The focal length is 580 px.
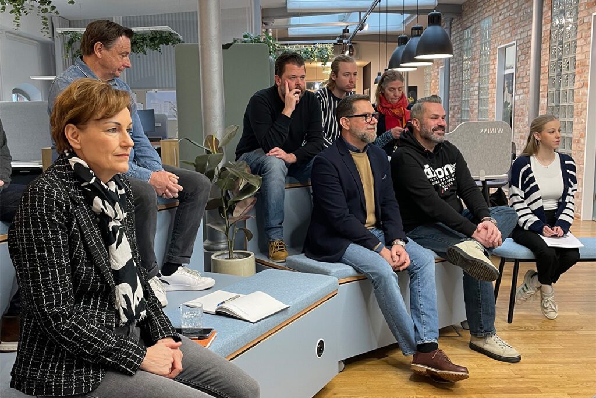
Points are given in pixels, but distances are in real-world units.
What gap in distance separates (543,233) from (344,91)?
158 cm

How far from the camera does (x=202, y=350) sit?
1773 mm

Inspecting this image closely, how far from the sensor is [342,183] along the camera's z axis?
3.07m

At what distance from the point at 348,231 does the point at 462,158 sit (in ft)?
3.32

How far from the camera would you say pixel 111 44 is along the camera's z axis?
8.80 feet

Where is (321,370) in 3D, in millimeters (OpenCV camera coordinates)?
(107, 778, 2643)

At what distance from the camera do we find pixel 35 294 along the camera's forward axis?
54.2 inches

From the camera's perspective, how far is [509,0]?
8883 millimetres

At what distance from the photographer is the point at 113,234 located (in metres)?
1.56

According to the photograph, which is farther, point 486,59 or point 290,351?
point 486,59

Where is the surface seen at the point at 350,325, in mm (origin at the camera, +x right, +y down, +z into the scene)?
(265, 636, 2924)

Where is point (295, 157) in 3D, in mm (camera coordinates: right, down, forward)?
(-16, -255, 3539)

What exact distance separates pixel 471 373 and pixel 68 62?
11864mm

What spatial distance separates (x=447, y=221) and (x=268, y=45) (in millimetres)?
3036

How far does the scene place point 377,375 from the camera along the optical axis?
2.92 metres

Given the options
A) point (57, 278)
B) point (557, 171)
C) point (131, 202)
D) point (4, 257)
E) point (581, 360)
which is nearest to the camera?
point (57, 278)

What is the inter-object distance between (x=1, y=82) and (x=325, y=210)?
893cm

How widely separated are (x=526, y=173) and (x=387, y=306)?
1.50 metres

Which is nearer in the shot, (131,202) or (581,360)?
(131,202)

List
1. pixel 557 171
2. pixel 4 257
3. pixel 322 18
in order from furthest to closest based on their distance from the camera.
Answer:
pixel 322 18
pixel 557 171
pixel 4 257

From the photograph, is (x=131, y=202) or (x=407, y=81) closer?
(x=131, y=202)

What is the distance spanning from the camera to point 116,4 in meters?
11.0

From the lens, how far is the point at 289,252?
3.52m
